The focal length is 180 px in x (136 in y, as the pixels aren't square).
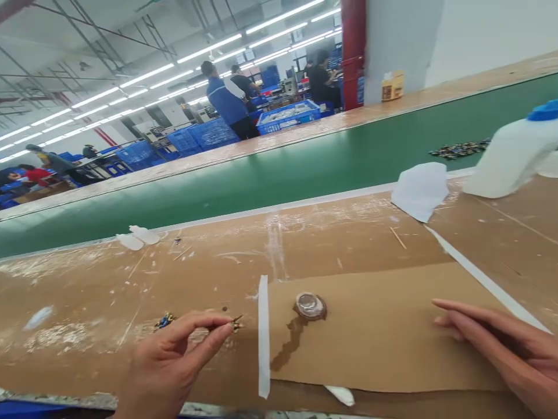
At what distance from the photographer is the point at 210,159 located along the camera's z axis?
114.7 centimetres

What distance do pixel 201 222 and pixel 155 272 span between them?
0.196 metres

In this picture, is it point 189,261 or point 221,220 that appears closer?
point 189,261

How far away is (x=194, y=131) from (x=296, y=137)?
9.386ft

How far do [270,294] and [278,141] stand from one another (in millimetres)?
975

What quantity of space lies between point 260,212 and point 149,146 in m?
5.016

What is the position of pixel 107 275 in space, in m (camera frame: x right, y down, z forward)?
(-0.451, 0.230, 0.433)

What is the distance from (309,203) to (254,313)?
1.083ft

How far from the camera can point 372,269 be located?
303 mm

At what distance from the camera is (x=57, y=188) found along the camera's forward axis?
472.4 cm

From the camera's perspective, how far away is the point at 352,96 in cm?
198.2

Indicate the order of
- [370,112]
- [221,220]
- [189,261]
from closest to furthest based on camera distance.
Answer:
[189,261] < [221,220] < [370,112]

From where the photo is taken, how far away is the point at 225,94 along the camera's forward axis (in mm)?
2170

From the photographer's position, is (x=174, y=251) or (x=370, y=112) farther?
(x=370, y=112)

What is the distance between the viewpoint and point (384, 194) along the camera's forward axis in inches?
17.37

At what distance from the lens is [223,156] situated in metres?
1.113

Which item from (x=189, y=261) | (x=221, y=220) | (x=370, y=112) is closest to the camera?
(x=189, y=261)

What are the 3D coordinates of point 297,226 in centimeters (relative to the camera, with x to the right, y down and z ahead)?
(3.9, 4.8, 42.0)

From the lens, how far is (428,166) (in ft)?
1.466

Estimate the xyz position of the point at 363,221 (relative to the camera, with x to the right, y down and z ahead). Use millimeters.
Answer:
(167, 31, 394)

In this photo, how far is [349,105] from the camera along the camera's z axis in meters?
2.103

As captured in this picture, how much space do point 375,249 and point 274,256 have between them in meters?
0.178
